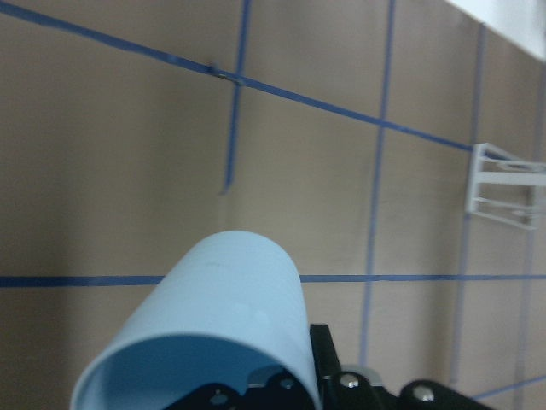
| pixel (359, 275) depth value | 58.6 centimetres |
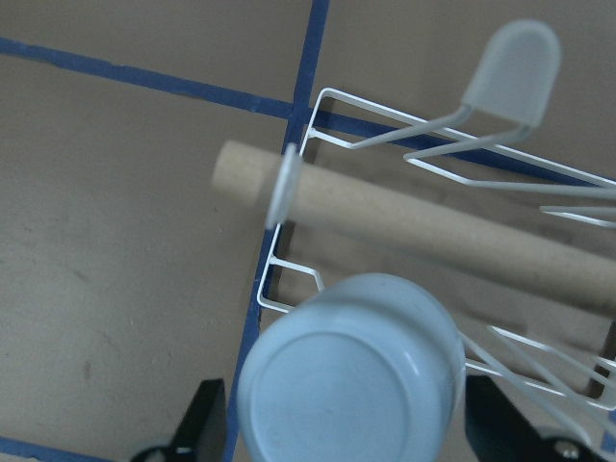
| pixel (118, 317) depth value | 27.0 centimetres |
